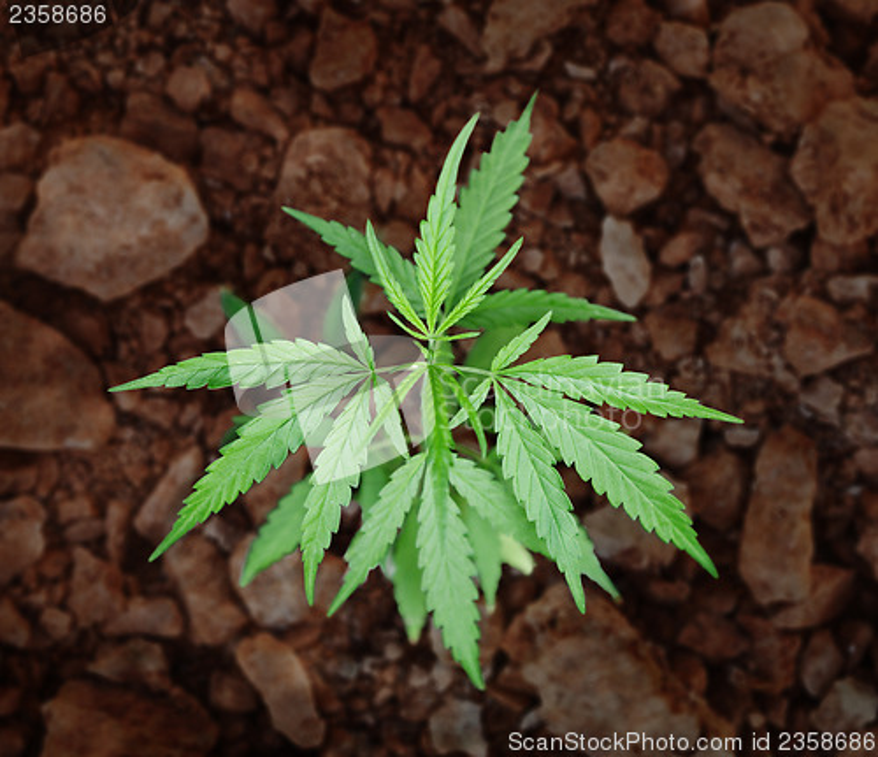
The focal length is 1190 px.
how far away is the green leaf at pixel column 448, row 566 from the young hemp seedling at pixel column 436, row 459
About 22 millimeters.
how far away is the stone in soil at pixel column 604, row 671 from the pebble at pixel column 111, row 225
About 175 millimeters.
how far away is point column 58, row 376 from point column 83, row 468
About 26 millimeters.
